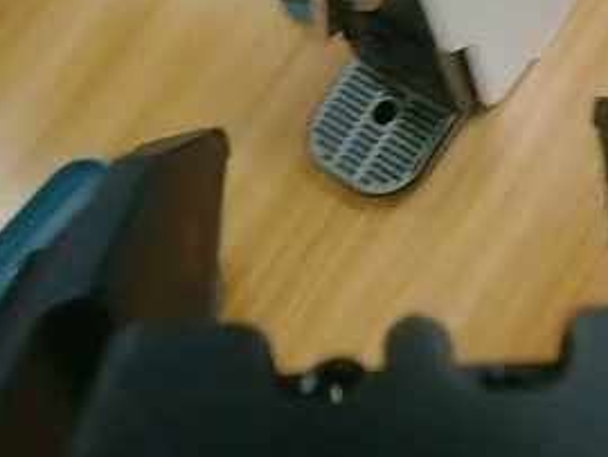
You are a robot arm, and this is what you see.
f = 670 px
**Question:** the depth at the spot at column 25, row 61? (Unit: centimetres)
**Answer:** The spot at column 25, row 61 sits about 55.3 centimetres away.

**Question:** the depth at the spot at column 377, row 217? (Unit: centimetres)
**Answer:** The spot at column 377, row 217 sits about 42.7 centimetres away.

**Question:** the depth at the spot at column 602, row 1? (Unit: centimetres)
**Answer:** The spot at column 602, row 1 sits about 40.2 centimetres away.

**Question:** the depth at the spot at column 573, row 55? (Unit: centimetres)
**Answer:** The spot at column 573, row 55 sits about 40.2 centimetres away.

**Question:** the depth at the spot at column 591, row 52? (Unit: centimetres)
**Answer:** The spot at column 591, row 52 sits about 39.8 centimetres away.

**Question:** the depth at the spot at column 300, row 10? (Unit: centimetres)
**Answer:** The spot at column 300, row 10 sits about 30.1 centimetres away.

